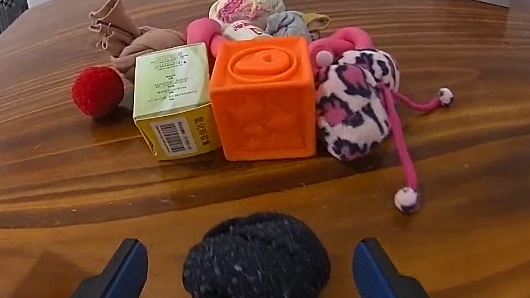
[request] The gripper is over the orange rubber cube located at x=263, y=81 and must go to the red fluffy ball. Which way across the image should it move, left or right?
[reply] left
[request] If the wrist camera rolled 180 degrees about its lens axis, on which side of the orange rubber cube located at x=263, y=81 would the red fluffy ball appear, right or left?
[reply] right
